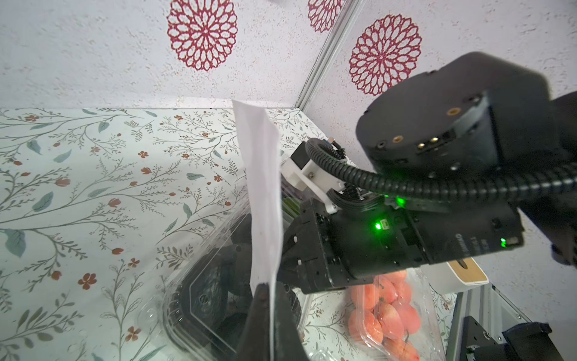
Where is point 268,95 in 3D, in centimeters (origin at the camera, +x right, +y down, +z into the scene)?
(-2.1, -27.7, 71.6)

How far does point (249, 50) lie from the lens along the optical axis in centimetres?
55.4

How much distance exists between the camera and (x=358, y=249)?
0.16 metres

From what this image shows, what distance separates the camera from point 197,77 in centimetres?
51.6

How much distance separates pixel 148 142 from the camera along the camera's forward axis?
1.295ft

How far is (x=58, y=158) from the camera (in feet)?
1.01

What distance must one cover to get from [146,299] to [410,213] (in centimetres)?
29.3

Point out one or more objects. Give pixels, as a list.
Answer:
- white sticker sheet [263, 187]

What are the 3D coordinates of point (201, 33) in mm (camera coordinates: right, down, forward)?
(-164, -306, 453)

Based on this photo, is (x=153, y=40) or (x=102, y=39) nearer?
(x=102, y=39)

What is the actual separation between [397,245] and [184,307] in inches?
7.78

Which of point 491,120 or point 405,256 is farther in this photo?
point 405,256

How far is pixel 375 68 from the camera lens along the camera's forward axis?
26.05 inches

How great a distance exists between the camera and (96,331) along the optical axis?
0.694 ft

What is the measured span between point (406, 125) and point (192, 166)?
377 mm

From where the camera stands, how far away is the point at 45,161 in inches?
11.65

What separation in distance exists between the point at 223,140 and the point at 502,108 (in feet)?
1.51

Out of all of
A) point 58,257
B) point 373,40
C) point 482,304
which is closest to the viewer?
point 58,257
